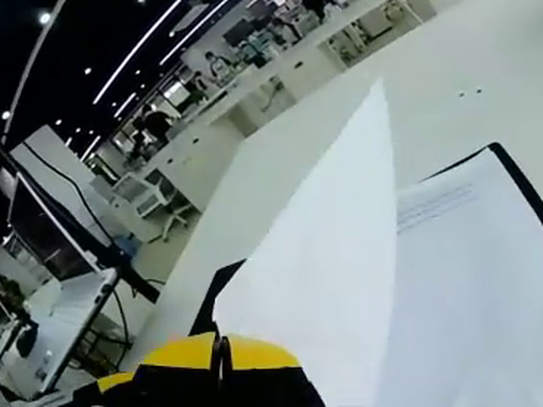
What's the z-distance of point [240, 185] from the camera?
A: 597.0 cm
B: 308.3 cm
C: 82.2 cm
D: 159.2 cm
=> C
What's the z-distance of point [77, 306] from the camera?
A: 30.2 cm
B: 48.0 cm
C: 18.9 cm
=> B
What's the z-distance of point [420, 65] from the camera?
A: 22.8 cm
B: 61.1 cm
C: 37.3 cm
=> B
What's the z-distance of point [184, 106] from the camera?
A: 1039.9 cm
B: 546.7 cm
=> B
